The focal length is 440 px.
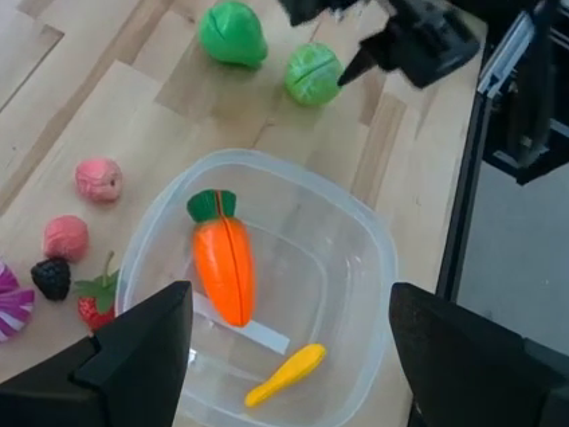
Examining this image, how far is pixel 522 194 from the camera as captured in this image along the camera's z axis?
5.477ft

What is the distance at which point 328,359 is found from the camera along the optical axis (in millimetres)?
314

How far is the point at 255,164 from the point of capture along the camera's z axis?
0.35 metres

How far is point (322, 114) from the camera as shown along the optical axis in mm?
394

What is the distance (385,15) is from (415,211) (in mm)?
223

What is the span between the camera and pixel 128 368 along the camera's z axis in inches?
2.50

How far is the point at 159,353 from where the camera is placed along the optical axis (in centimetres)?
7.7

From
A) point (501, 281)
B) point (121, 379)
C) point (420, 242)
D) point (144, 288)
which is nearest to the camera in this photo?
point (121, 379)

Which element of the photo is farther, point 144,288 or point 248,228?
point 248,228

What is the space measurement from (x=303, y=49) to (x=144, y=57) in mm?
135

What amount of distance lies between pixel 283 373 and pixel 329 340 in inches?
1.98

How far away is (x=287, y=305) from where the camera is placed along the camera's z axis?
31.9 cm

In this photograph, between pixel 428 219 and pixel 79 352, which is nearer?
pixel 79 352

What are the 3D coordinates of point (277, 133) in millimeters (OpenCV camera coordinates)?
(-7, -68, 371)

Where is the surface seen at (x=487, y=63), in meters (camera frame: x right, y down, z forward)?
(0.216, -0.160, 0.482)

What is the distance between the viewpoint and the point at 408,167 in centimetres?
40.5

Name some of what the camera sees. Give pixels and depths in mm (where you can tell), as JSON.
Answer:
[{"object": "veined green ball", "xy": [316, 71], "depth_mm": 368}, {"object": "orange carrot", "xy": [224, 263], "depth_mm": 275}, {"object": "clear tupperware", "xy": [358, 247]}, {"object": "dark berry", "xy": [51, 279], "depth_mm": 256}]

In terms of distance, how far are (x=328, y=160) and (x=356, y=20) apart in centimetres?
17.2
